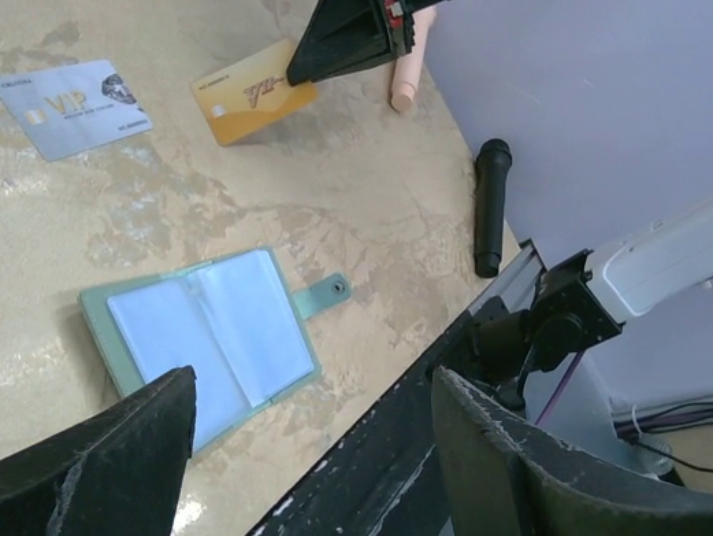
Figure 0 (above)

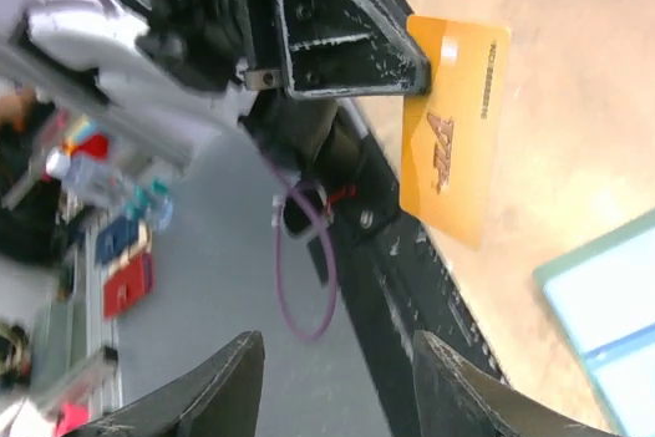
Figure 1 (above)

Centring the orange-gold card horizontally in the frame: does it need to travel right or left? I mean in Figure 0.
right
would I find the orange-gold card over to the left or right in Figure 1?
right
